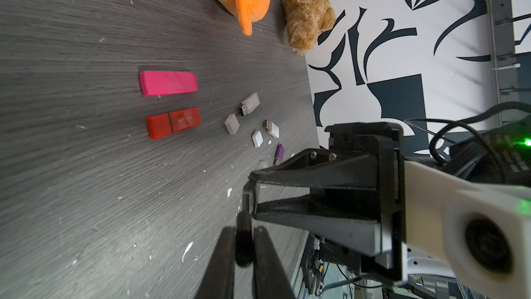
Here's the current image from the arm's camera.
Robot, how far forward along the tool axis is the purple drive at (280,148) from your fingertips, in metres? Roughly is fine. Tell me briefly.
0.26 m more.
How far do I shift left or right to line up with the purple drive at (280,148), in metres? Roughly is fine. Tell me briefly.
Something like 0.07 m right.
